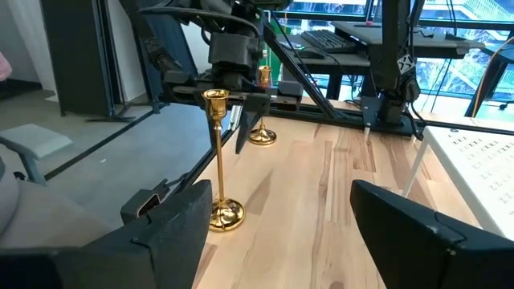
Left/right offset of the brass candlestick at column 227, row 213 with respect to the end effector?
62 mm left.
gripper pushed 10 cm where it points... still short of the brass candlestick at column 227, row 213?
Yep.
